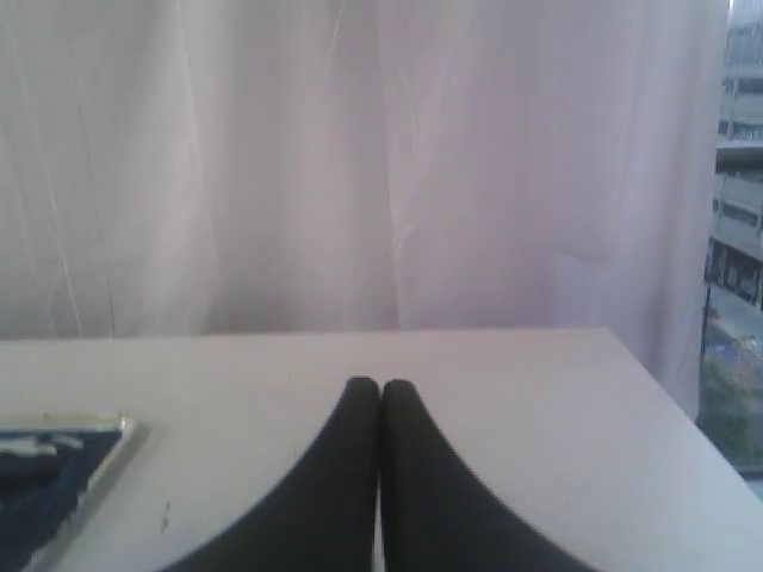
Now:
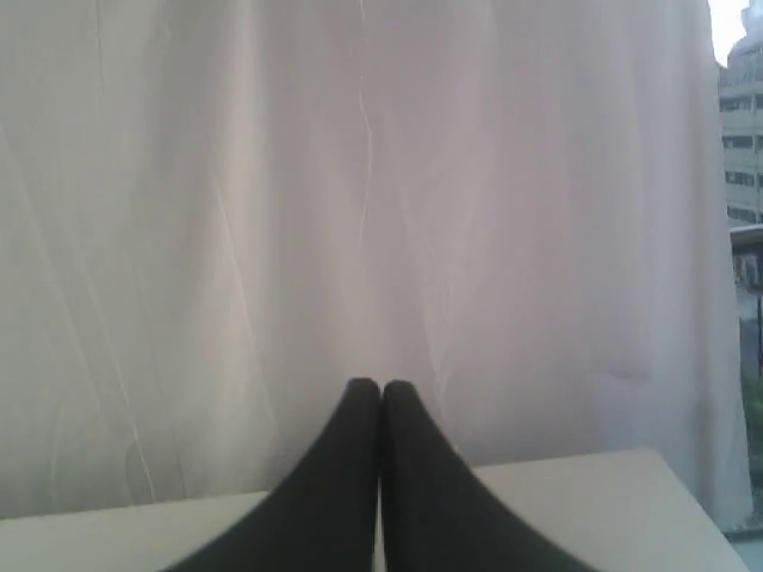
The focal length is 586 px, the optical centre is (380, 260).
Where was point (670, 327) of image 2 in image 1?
[640, 211]
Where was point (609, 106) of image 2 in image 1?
out of view
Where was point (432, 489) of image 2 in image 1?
on the gripper
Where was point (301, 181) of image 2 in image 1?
out of view
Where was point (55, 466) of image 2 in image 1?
out of view
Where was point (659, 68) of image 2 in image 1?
out of view
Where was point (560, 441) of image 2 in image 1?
[514, 323]
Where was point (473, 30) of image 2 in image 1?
out of view
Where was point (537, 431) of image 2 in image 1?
[491, 310]
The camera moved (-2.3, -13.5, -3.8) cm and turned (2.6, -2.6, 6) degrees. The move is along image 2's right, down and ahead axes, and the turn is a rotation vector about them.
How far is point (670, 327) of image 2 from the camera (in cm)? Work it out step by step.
In image 1: (640, 211)
Lens distortion: small
Corrected for the turn = (640, 211) rotated by (-2.6, 2.6, -6) degrees = (666, 208)
Parallax in y = 208 - 327 = -119 px
Pixels from centre = 208 - 260 = -52 px
Depth = (focal length * move down - pixels from centre * move ahead) / parallax = (586 * (-13.5) - (-52) * (-3.8)) / (-119) = (-7911 - 197.6) / (-119) = -8108.6 / (-119) = 68.1 cm
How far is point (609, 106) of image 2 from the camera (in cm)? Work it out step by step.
In image 1: out of view, so can't triangulate
Estimated depth: about 62.1 cm
